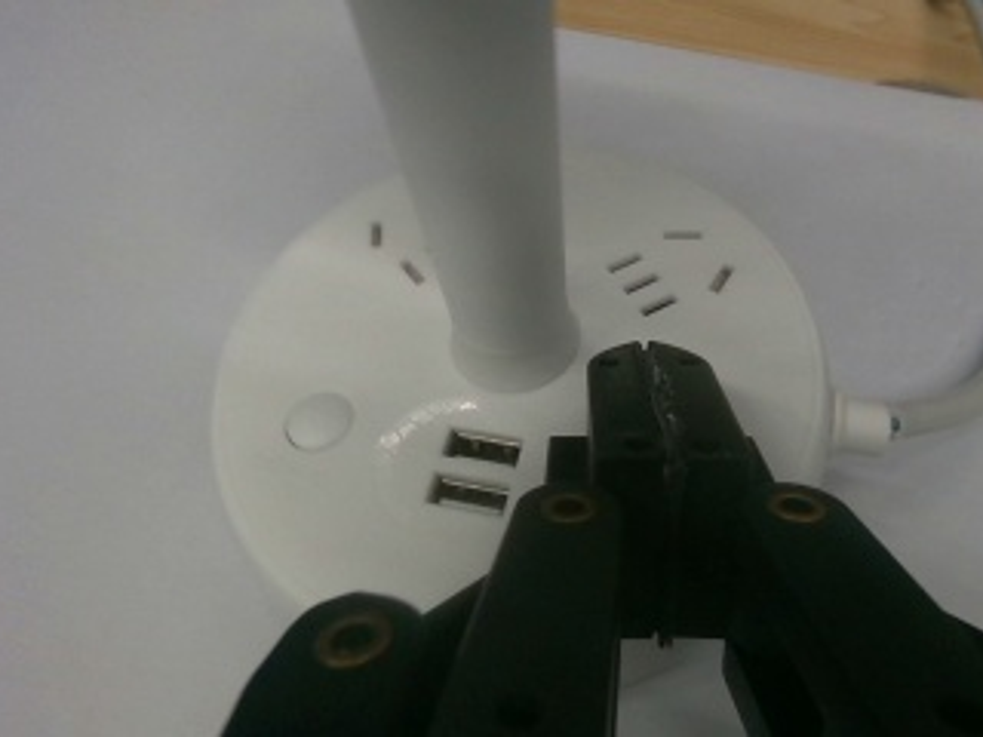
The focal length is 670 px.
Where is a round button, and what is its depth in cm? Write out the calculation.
Pixel: (314, 419)
Edges: (287, 422), (351, 422)
Size in pixels = 351 − 287 = 64 px
True size ≈ 1.2 cm
Depth = focal length × true size ÷ size in pixels = 670 × 1.2 ÷ 64 = 12.6 cm
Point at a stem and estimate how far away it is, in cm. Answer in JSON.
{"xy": [465, 170], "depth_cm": 8.4}
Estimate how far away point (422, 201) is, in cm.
9.1
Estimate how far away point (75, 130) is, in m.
0.21
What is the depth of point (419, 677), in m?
0.06
